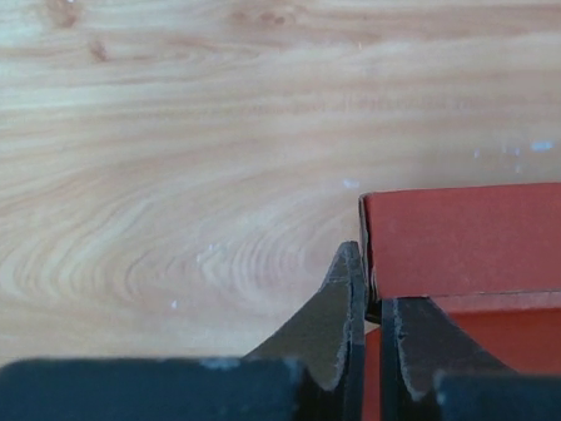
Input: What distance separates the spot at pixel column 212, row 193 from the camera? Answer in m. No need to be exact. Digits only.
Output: 0.23
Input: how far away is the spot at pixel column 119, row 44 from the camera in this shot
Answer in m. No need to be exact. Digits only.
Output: 0.24
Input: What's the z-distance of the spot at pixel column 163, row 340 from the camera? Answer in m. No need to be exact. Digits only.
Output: 0.23
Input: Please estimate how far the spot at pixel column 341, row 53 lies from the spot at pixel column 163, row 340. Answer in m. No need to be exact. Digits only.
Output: 0.14
